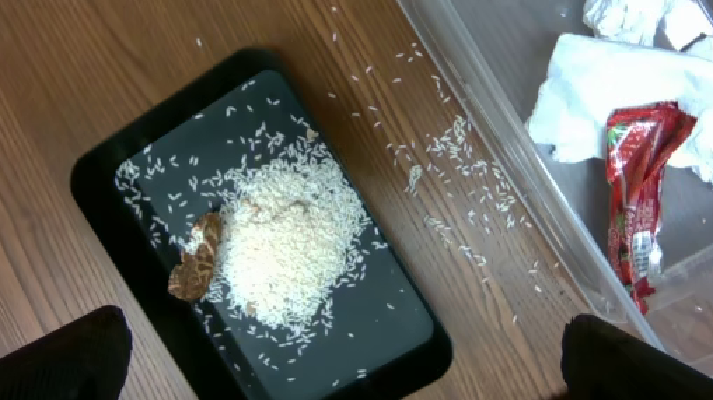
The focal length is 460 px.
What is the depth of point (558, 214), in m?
0.34
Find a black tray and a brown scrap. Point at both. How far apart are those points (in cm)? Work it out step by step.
Black tray: at (390, 353), depth ≈ 36.1 cm
Brown scrap: at (195, 270), depth ≈ 34.8 cm
Difference across the image ≈ 16.5 cm
Depth difference = 36.1 - 34.8 = 1.3 cm
Distance = √(difference across the image² + depth difference²) = √(16.5² + 1.3²) = 16.6 cm
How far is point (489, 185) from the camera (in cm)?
34.5
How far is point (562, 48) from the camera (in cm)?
29.7
